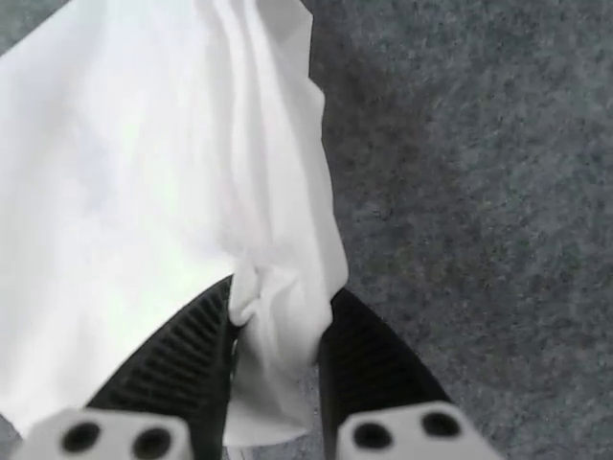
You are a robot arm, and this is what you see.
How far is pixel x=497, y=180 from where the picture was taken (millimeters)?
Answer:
158 millimeters.
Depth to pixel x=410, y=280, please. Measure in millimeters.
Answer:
169 millimeters.
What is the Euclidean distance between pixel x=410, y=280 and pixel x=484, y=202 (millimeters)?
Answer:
40 millimeters.
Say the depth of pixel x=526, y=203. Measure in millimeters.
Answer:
160 millimeters.
